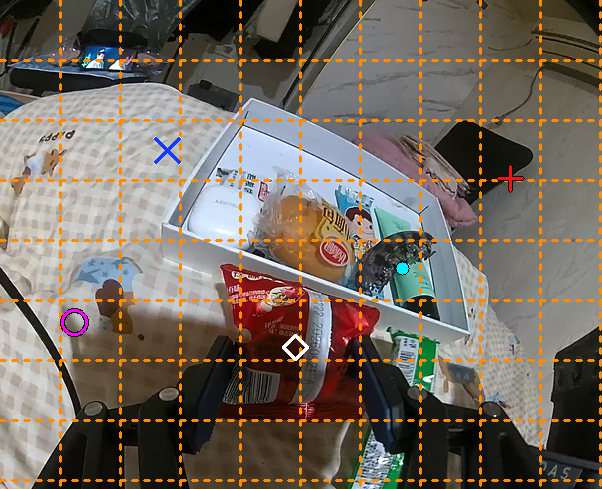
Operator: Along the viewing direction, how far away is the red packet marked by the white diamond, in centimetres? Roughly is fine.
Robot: 10
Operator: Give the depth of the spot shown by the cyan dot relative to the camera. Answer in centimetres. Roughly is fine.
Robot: 23
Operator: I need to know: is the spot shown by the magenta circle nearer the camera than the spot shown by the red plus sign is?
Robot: Yep
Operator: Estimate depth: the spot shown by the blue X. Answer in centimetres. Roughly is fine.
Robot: 21
